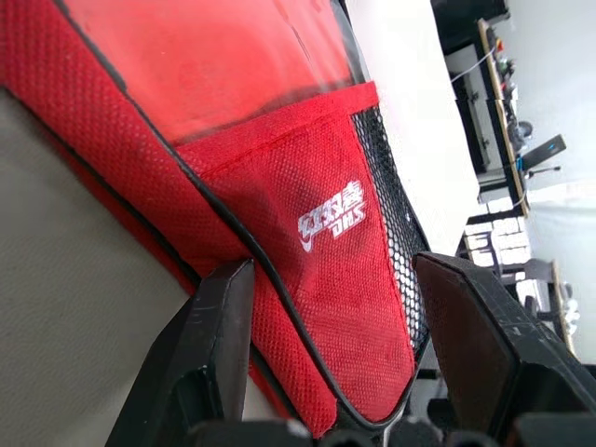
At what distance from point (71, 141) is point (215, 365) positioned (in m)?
0.060

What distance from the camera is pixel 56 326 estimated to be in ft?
0.271

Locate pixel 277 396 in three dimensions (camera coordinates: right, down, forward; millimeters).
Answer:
(-6, 54, 117)

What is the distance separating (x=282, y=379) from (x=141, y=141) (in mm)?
79

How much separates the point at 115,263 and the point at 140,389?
0.042m

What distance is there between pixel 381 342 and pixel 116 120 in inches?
5.16

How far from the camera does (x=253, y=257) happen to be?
4.09 inches

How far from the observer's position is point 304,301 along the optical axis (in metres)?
0.120

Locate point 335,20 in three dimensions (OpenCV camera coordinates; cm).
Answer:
(2.1, -11.3, 19.9)

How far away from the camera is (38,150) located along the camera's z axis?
8.0cm

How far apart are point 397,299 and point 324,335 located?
0.182 feet

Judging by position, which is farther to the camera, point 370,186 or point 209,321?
point 370,186

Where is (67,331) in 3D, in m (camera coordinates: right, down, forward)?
(-0.053, 0.024, 0.084)

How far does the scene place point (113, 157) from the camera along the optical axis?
8.4cm

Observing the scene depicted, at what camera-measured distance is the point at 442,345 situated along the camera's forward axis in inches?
3.45

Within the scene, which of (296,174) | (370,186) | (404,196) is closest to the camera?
(296,174)

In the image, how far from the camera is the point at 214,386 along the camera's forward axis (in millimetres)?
63

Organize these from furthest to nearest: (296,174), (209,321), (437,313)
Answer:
(296,174) → (437,313) → (209,321)

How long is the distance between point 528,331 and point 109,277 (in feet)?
0.304

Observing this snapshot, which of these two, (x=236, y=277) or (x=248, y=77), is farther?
(x=248, y=77)

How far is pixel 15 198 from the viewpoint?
0.077m

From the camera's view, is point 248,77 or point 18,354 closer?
point 18,354

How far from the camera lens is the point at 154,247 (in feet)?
0.322
